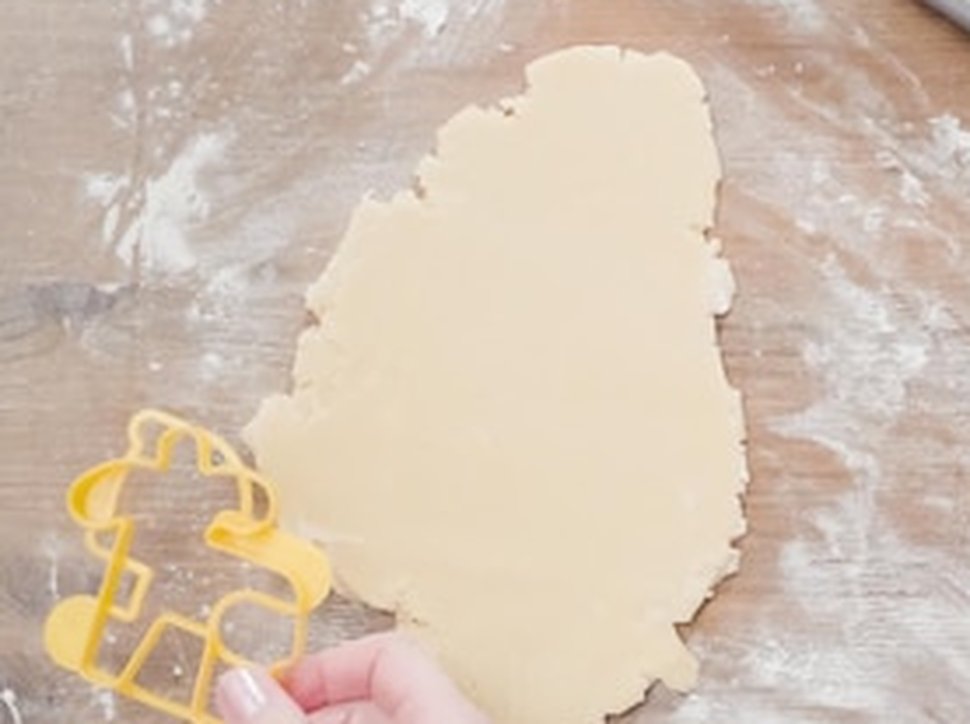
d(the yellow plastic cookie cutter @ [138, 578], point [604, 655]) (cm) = 15.6
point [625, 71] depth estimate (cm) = 103.1
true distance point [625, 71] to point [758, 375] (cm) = 11.1
